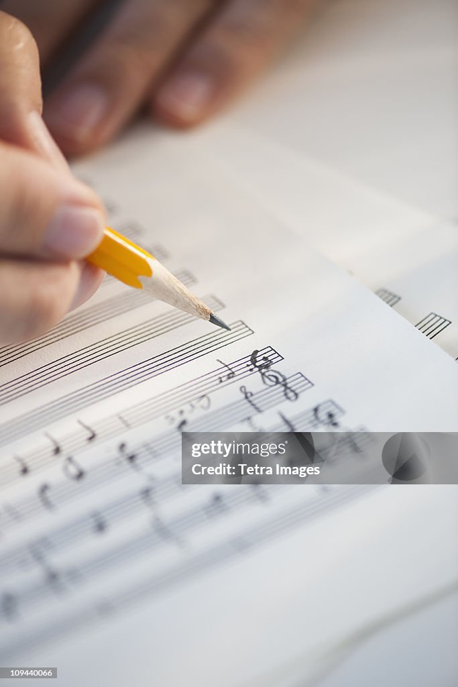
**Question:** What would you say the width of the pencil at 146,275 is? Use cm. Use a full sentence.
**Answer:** The pencil at 146,275 is approximately 0.8 cm in width.

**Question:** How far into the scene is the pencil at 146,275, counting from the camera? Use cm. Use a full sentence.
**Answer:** The z-distance from the camera to the pencil at 146,275 is 24.3 cm.

